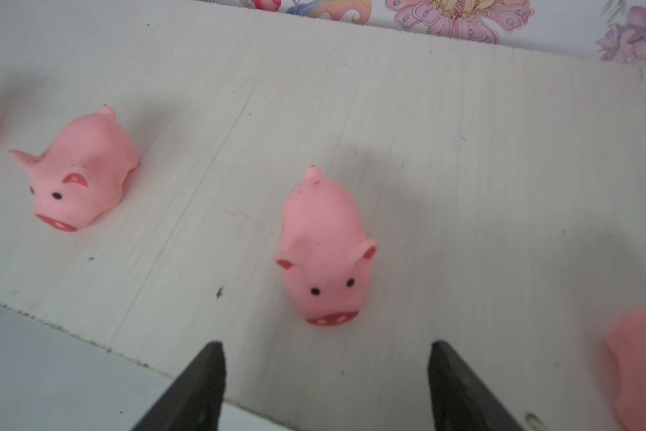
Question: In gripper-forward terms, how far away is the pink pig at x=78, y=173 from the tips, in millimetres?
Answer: 45

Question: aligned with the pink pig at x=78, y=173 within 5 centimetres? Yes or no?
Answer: No

